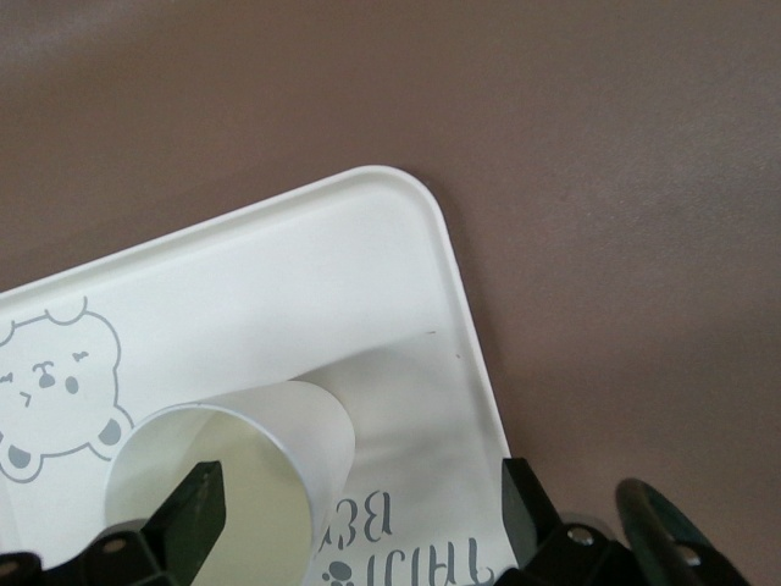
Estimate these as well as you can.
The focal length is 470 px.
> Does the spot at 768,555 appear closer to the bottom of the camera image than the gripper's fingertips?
Yes.
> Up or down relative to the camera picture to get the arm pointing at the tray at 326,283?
Up.
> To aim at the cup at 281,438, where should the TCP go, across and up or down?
25 millimetres left, then 16 millimetres up.
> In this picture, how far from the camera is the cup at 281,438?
Roughly 150 millimetres.
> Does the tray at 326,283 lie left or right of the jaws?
Left.
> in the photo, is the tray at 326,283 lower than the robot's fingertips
No.
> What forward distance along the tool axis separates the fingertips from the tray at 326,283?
Roughly 71 millimetres.
